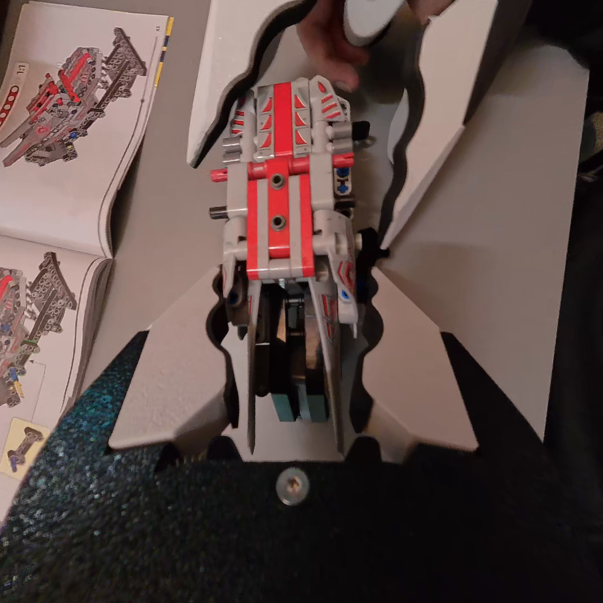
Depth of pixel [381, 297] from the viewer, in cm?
Pixel [381, 297] sits about 10.9 cm away.
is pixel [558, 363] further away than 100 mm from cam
yes
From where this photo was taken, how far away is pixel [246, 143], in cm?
12.3 cm or so.
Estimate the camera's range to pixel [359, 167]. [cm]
About 19.2 cm from the camera.
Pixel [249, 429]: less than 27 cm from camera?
yes
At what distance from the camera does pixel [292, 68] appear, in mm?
I'd estimate 199 mm.
